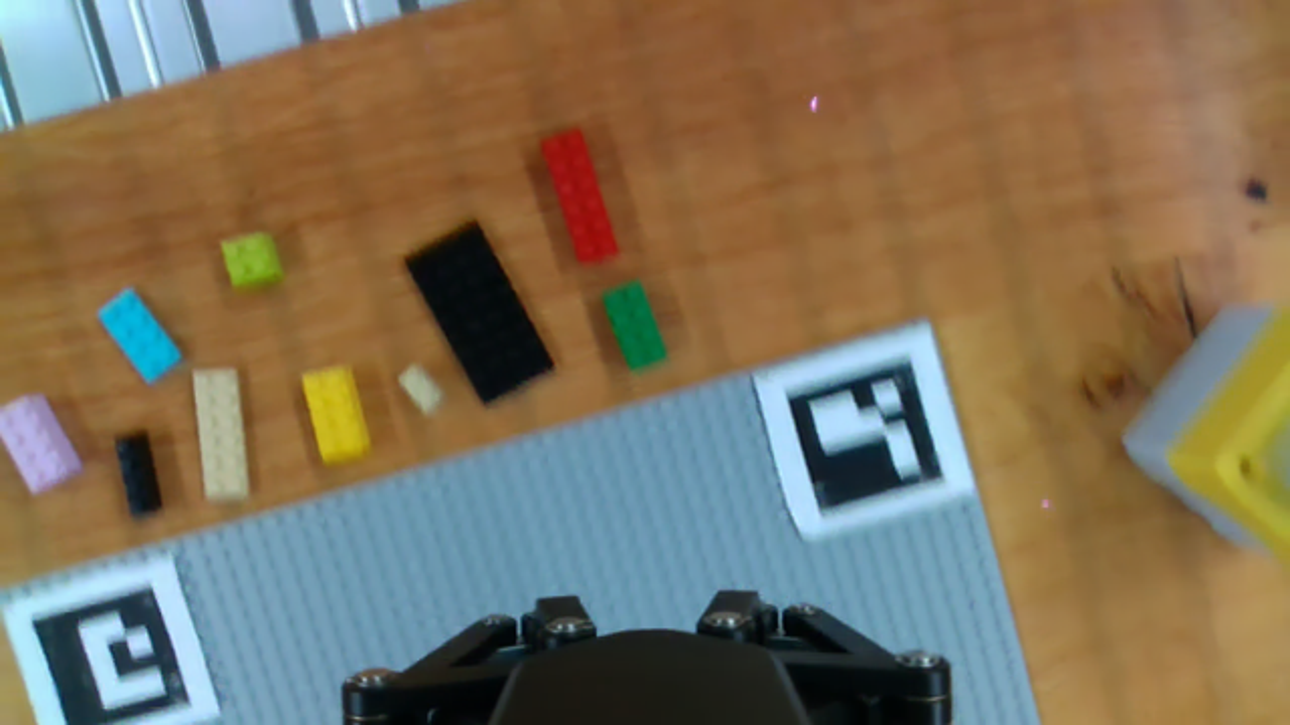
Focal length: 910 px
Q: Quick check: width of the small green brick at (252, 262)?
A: 2 cm
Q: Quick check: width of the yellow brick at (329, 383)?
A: 2 cm
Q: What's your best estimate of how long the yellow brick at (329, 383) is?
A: 4 cm
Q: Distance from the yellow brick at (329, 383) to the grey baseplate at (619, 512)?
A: 12 cm
